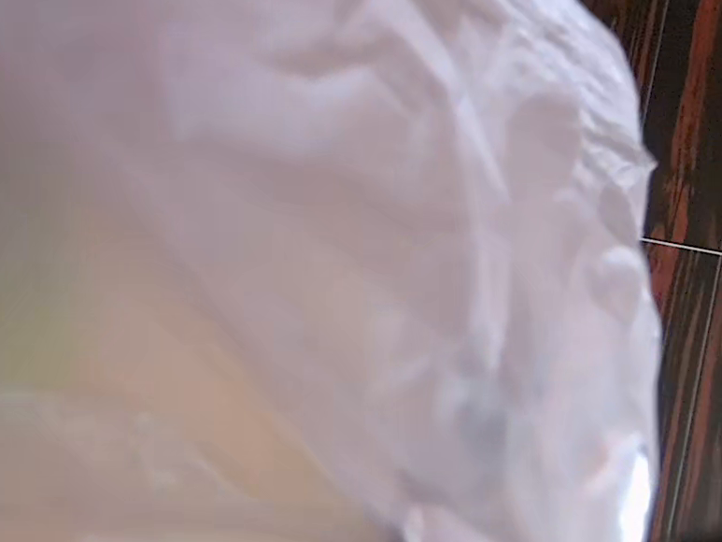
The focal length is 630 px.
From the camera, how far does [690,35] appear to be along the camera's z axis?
73.7 cm

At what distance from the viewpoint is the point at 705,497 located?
697 mm

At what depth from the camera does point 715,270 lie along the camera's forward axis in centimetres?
70.6

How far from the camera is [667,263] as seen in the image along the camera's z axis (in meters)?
0.731

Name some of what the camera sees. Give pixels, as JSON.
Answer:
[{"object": "bag", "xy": [147, 150]}]

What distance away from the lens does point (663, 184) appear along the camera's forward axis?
0.738m
